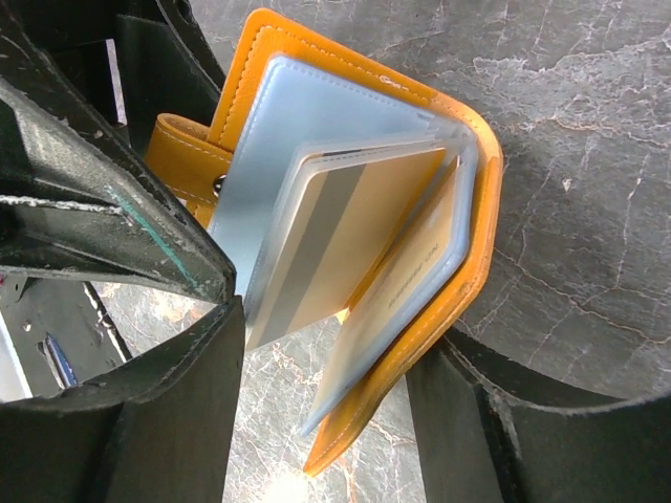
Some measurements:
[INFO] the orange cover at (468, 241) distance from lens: 10.3 cm
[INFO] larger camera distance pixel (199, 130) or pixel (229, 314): pixel (199, 130)
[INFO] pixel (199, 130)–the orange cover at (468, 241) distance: 9.2 cm
